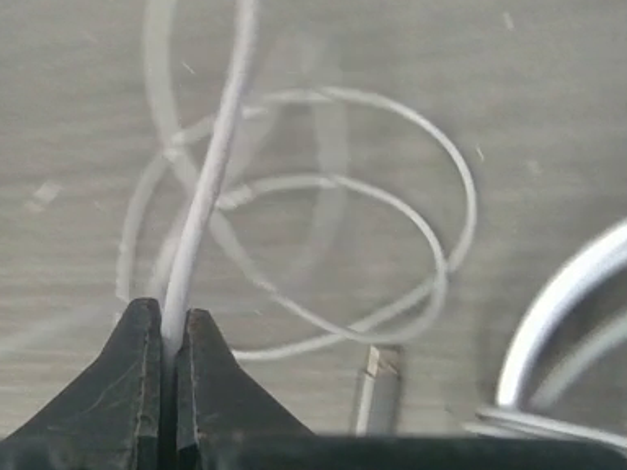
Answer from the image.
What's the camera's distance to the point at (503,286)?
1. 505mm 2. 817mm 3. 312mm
3
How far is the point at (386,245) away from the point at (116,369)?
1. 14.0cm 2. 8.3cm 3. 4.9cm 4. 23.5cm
4
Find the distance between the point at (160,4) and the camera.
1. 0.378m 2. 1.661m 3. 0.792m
1
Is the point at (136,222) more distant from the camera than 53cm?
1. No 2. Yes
1
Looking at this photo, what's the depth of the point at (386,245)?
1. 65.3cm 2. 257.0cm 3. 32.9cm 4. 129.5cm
3
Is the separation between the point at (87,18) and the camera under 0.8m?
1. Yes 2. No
1
